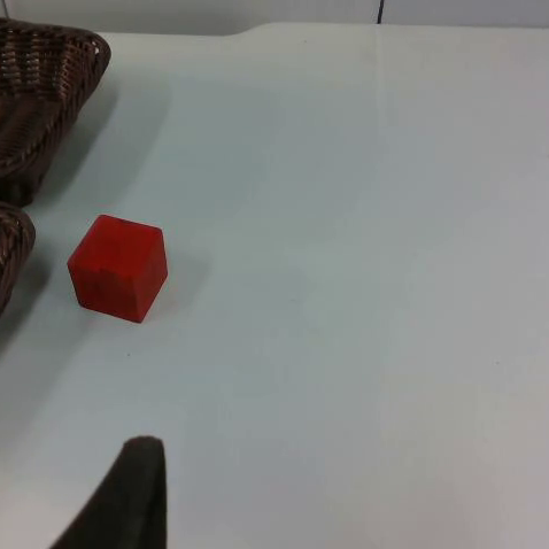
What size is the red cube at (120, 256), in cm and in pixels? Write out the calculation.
True size: about 6.6 cm
Edge pixels: (105, 313), (130, 222)
Apparent size = sqrt((130 - 105)^2 + (313 - 222)^2) = 94 px
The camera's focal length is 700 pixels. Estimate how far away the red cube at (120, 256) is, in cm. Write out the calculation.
Distance from the camera = focal length * true size / apparent size = 700 * 6.6 / 94 = 49.1 cm
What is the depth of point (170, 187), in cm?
57.5
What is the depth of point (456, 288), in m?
0.493
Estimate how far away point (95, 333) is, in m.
0.484
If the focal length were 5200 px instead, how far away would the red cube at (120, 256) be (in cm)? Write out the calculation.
Distance from the camera = focal length * true size / apparent size = 5200 * 6.6 / 94 = 365.1 cm
